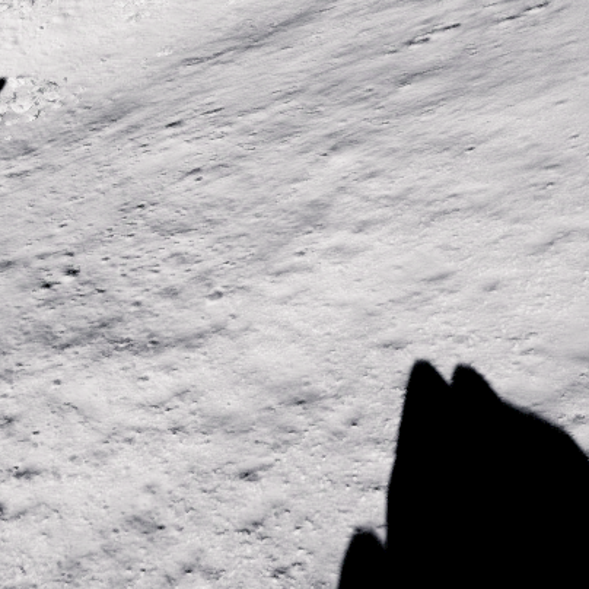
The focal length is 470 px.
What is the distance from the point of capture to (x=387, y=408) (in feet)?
30.0

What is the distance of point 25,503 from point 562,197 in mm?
14146

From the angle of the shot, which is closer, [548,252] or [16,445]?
[548,252]

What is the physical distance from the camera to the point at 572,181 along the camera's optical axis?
1164 cm

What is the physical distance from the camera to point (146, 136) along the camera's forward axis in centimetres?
2331

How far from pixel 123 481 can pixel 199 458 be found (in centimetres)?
183

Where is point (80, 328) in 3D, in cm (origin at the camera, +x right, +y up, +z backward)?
(-664, -111, -1400)

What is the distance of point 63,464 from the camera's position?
10.4 m

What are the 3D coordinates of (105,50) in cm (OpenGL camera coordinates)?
(-1402, 1759, -3621)

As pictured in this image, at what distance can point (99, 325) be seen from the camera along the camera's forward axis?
546 inches

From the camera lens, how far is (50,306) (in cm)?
1522

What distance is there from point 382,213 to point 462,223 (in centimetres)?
222

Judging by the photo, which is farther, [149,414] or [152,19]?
[152,19]

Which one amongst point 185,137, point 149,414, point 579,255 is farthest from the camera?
point 185,137

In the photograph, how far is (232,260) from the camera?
1425 centimetres

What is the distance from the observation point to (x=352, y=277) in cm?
1219

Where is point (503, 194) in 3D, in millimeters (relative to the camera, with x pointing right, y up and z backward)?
(5054, 2323, -12232)

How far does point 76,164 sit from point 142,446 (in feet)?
60.8

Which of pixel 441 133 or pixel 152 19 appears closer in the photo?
pixel 441 133

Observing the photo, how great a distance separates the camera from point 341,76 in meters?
20.3

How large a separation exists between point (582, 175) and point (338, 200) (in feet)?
19.7

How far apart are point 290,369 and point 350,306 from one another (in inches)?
85.4

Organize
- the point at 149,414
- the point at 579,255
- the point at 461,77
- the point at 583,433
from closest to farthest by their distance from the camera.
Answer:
the point at 583,433 → the point at 579,255 → the point at 149,414 → the point at 461,77
